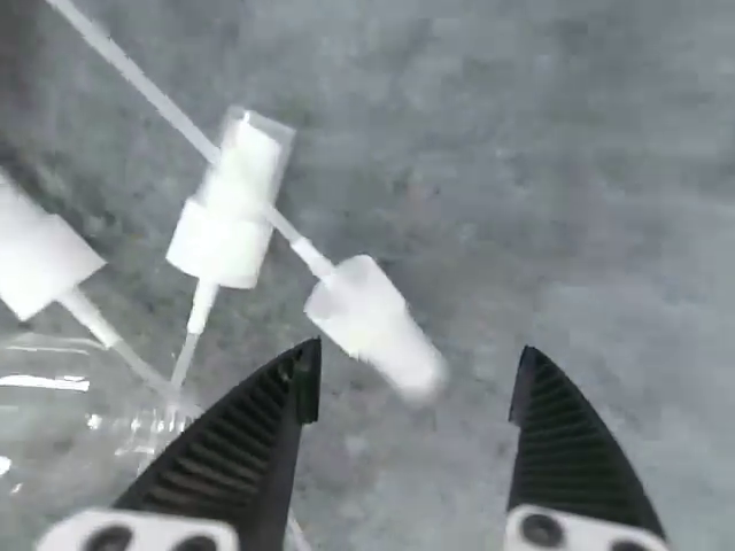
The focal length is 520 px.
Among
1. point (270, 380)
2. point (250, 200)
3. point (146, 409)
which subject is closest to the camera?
point (270, 380)

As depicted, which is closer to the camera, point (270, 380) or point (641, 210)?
point (270, 380)

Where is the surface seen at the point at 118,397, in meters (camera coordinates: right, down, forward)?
(-0.077, 0.036, 0.154)

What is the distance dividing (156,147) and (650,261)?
0.156m

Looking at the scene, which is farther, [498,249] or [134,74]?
[498,249]

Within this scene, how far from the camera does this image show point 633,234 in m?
0.168

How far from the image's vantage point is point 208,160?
142mm

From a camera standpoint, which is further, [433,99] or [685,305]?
[685,305]

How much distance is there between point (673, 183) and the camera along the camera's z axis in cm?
16.7

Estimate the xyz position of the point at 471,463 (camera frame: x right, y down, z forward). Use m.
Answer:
(0.032, 0.064, 0.179)

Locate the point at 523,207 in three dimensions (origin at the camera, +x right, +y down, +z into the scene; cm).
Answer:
(4.5, -2.1, 16.0)

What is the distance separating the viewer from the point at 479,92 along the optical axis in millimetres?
150

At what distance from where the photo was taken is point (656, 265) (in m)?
0.172

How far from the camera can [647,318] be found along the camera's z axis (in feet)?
0.579

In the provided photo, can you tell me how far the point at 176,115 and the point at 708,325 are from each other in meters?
0.184

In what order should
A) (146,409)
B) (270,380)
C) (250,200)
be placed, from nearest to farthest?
(270,380), (250,200), (146,409)

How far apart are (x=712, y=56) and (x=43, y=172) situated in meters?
0.197

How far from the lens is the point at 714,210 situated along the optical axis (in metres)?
0.171

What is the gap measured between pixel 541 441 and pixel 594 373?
9.3cm

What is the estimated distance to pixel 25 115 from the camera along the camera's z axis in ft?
0.437

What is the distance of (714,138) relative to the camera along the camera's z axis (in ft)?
0.543

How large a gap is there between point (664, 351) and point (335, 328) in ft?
0.379

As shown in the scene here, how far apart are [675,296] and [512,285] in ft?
0.194
